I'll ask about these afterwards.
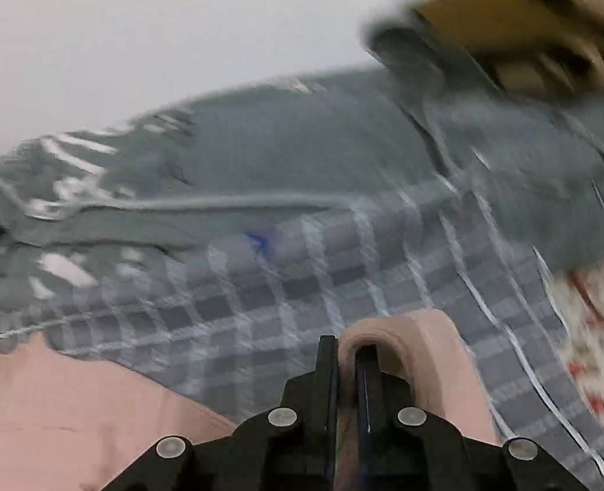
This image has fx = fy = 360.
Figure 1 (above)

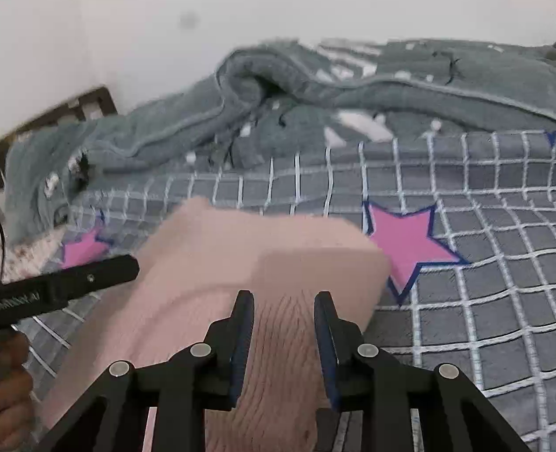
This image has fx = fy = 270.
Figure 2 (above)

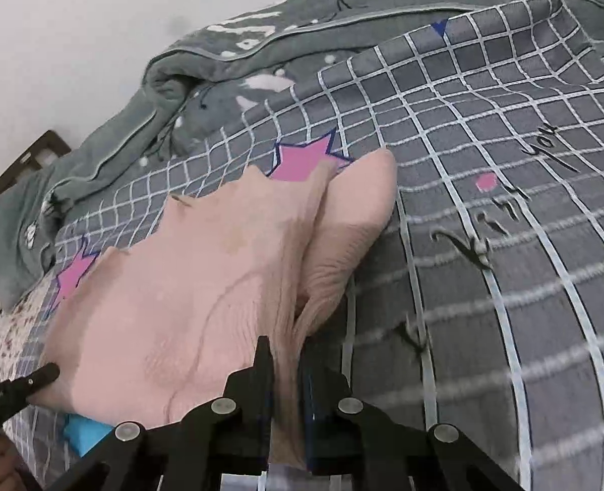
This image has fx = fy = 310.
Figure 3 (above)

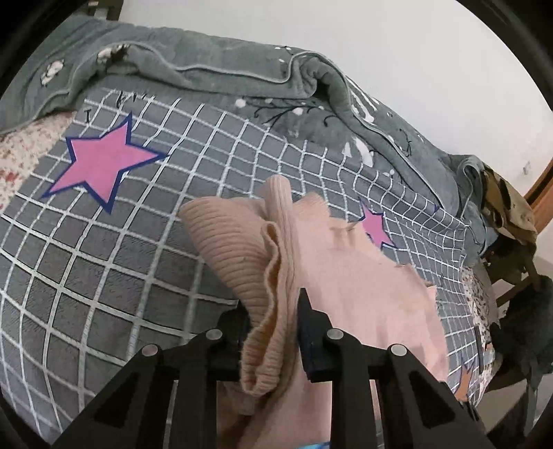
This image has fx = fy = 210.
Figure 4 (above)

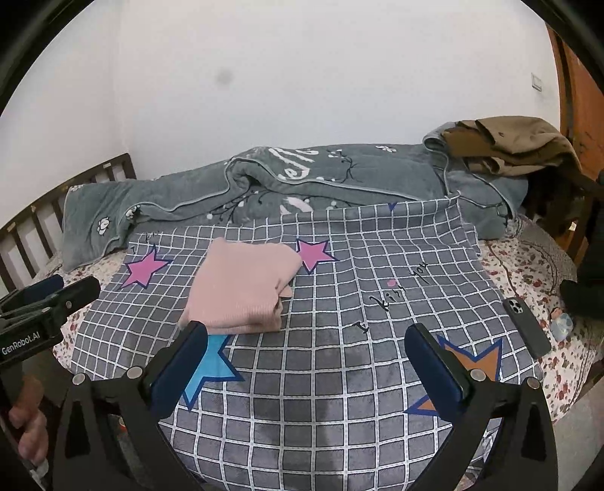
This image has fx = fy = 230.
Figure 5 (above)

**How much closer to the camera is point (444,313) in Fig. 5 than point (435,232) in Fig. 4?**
14.6 centimeters

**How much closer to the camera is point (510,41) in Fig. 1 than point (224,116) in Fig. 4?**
6.9 centimeters

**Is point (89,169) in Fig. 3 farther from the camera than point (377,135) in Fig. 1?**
yes

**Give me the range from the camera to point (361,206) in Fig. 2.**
28.6 centimeters

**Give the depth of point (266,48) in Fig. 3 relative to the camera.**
40.0 centimeters

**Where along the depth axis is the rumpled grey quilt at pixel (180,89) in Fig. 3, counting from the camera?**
46.5 centimeters

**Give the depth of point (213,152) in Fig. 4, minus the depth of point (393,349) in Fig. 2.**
14.0 centimeters

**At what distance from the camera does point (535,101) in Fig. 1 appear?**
28.6 centimeters

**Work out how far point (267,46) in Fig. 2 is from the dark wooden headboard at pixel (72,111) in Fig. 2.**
92.3 centimeters

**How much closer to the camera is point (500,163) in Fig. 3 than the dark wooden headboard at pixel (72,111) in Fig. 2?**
57.8 centimeters

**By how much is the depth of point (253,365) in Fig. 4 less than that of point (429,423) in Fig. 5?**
13.8 centimeters

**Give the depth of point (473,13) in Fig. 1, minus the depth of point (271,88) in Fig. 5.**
-52.8 centimeters

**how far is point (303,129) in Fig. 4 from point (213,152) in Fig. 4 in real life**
18.4 centimeters

